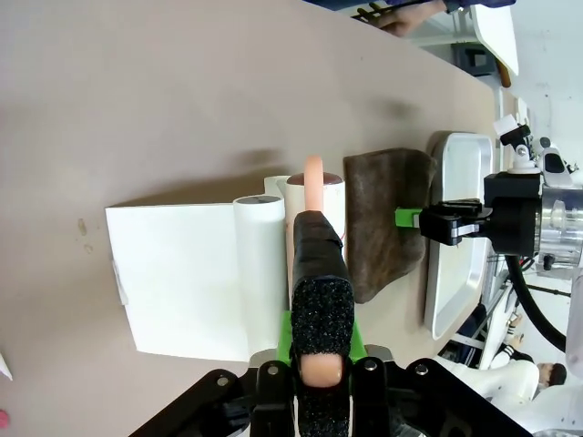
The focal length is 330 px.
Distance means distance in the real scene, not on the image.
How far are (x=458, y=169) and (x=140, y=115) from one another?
0.54 m

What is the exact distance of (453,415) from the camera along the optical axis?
0.237ft

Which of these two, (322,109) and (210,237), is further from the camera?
(322,109)

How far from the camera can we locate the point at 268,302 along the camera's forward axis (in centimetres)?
16.6

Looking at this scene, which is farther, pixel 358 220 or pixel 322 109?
pixel 358 220

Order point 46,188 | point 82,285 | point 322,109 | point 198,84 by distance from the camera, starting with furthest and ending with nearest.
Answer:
point 322,109
point 198,84
point 82,285
point 46,188

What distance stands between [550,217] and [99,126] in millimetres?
370

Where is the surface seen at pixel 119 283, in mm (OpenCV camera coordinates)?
(-110, 39, 191)

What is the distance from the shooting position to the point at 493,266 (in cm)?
157.3

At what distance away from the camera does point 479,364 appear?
166.6 cm

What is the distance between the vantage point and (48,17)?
12.9 centimetres

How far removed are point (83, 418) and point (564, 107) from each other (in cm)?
379.7

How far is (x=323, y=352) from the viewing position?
99mm

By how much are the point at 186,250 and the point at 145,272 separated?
3.3cm

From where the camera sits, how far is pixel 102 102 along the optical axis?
6.60 inches

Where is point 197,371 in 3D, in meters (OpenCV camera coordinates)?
(-0.076, 0.120, 0.243)

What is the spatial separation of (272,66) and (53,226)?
0.653 ft

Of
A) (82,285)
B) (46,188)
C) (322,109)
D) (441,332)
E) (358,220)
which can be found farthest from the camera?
(441,332)

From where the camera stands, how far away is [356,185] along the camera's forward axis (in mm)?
328

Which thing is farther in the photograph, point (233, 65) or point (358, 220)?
point (358, 220)

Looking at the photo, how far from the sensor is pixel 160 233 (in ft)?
0.59

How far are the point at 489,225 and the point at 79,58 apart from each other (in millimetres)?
371

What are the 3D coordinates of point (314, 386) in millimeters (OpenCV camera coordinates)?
(8, 53, 99)
